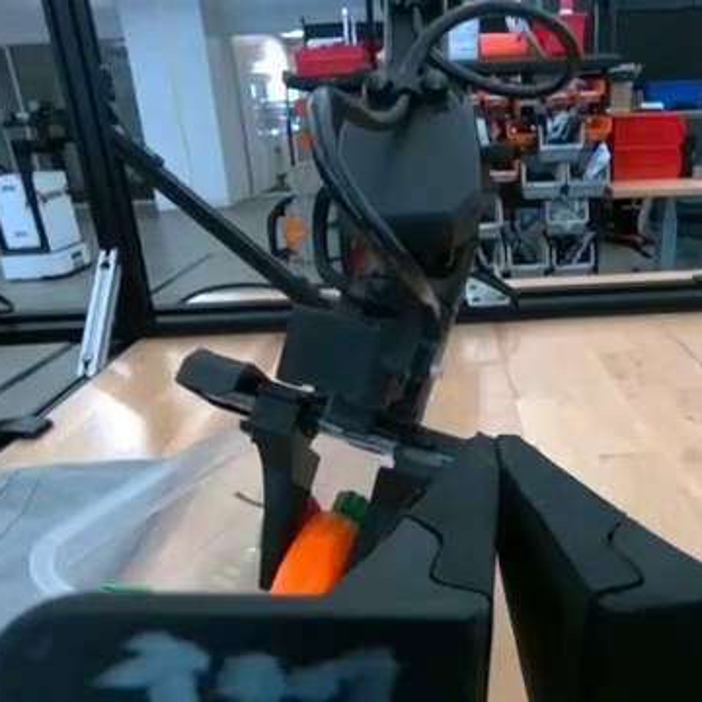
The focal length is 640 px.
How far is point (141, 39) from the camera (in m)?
4.434
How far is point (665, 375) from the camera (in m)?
0.546
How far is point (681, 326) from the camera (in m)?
0.655
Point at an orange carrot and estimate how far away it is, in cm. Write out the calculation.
Position in the image: (312, 568)
Endpoints: (296, 536), (348, 557)
Span in pixels = √((348 - 296)² + (557 - 536)²) = 56 px
Physical span ≈ 2.7 cm
Depth = focal length · physical span / span in pixels = 640 · 2.7 / 56 = 30.9 cm
